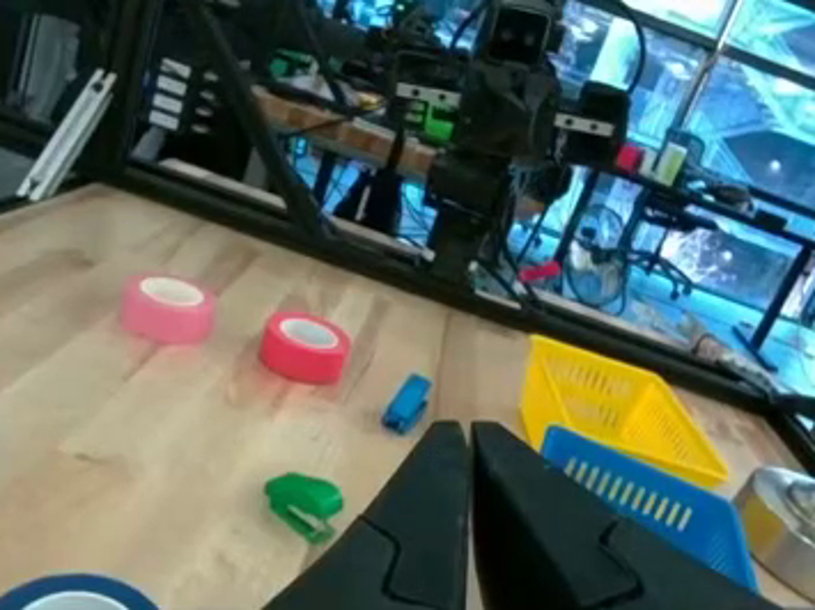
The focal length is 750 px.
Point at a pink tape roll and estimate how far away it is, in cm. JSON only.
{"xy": [168, 308], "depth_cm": 48.9}
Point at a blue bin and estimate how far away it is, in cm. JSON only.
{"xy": [678, 510], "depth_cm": 42.6}
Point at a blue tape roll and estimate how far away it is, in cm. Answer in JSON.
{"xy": [86, 588], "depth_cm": 25.8}
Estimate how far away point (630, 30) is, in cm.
469.2
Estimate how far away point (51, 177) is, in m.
0.662
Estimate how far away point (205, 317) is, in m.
0.509
